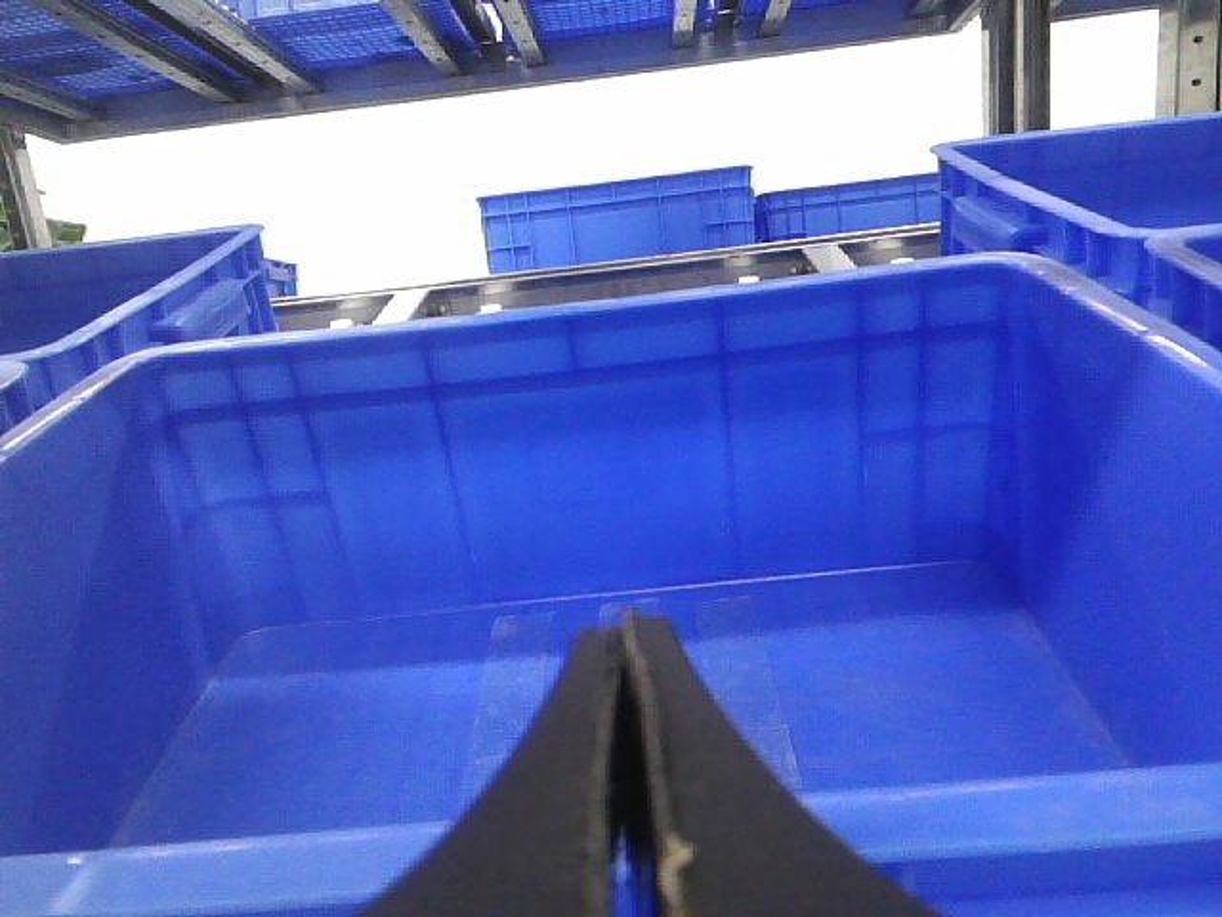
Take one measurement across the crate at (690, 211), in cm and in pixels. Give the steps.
True size ≈ 37.7 cm
Edges: (485, 235), (753, 204)
Size in pixels = √((753 − 485)² + (235 − 204)²) = 270 px
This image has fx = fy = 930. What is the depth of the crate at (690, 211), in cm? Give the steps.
Distance = focal length × true size / size in pixels = 930 × 37.7 / 270 = 129.9 cm
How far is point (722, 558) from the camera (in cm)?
47.1
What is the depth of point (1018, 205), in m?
0.531
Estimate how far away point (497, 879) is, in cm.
6.6
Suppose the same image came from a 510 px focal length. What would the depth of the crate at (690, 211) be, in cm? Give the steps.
Distance = focal length × true size / size in pixels = 510 × 37.7 / 270 = 71.2 cm
